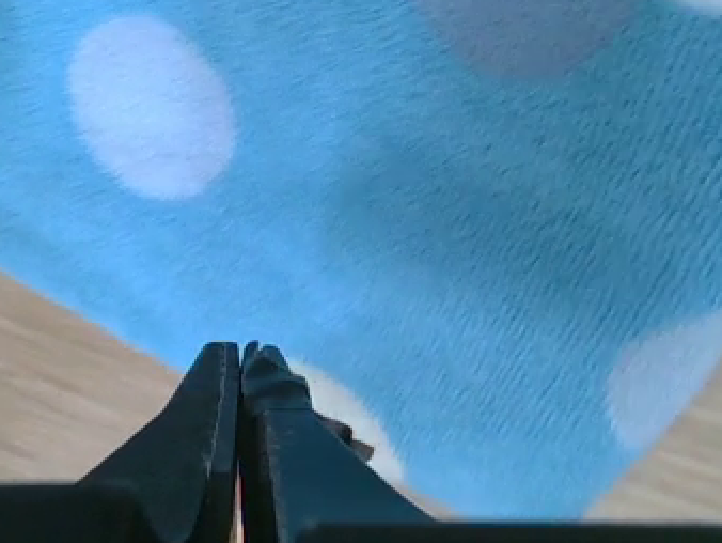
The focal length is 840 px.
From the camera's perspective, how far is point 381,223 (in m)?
0.180

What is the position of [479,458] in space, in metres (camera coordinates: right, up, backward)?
(0.026, -0.042, -0.195)

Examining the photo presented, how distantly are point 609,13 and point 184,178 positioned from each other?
9.9cm

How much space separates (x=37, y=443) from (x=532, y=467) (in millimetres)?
199

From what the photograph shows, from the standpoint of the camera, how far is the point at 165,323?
0.217 meters

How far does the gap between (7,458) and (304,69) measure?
0.230m

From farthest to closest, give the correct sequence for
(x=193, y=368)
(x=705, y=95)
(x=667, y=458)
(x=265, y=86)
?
1. (x=667, y=458)
2. (x=265, y=86)
3. (x=705, y=95)
4. (x=193, y=368)

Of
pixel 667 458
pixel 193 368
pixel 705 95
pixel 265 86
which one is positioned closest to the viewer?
pixel 193 368

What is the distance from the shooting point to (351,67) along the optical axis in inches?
6.63

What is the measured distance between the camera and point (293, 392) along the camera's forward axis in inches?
4.40

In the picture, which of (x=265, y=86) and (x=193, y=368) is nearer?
(x=193, y=368)

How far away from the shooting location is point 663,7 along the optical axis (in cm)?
14.4

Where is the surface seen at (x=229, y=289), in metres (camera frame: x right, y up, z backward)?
(-0.033, -0.004, -0.204)

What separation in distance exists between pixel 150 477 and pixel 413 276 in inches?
4.26

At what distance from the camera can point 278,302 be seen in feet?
0.654

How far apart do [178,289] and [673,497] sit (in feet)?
0.420

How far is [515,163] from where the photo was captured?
0.163 meters

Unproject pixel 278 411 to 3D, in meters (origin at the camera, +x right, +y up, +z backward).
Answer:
(-0.010, -0.017, -0.103)

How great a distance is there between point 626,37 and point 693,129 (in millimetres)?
20

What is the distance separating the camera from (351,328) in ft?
0.637

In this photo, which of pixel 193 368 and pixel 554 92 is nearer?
pixel 193 368

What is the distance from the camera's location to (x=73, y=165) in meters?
0.205

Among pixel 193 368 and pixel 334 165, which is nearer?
pixel 193 368
